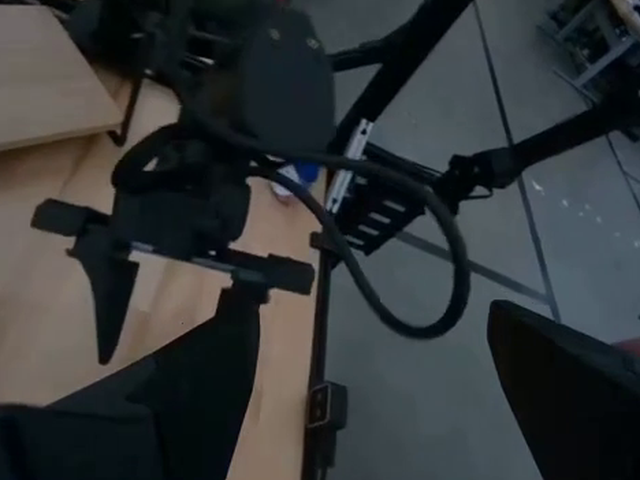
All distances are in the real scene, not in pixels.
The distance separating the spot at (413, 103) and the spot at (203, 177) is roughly 2.775 meters.
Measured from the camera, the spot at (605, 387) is 0.065 meters away.
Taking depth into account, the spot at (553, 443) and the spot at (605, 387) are 0.020 meters apart.
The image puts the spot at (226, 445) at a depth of 0.085 meters.
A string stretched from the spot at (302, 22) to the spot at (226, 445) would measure 0.225 meters.
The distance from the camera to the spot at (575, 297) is 2.590 meters.
